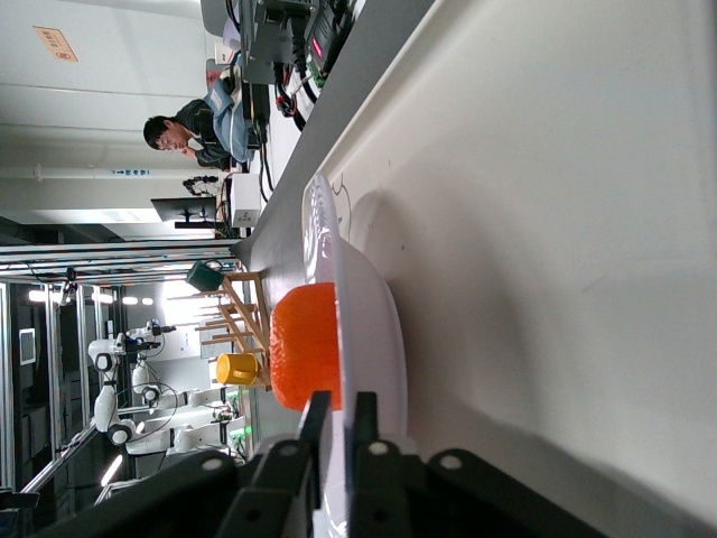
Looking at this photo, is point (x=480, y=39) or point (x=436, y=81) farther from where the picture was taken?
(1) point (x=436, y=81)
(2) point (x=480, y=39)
(1) point (x=436, y=81)
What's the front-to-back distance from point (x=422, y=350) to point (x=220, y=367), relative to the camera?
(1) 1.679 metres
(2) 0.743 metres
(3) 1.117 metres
(2) 0.743 metres
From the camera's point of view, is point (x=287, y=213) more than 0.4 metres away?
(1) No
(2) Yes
(2) Yes
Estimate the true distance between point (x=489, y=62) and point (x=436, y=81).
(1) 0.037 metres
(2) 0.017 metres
(1) 0.037 metres
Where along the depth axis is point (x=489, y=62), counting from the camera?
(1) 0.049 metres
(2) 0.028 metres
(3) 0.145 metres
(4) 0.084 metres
(3) 0.145 metres
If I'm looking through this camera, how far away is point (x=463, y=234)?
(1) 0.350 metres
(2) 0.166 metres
(2) 0.166 metres
